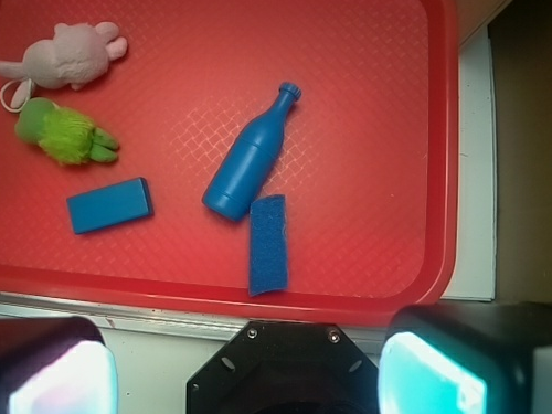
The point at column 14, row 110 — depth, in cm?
24.3 cm.
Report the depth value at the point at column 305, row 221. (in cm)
26.6 cm.
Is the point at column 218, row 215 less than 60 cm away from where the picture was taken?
Yes.
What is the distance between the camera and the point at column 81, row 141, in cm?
23.3 cm.
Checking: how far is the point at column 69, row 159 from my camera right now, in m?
0.235 m.
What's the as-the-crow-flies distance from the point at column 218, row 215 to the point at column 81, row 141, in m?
0.107 m.
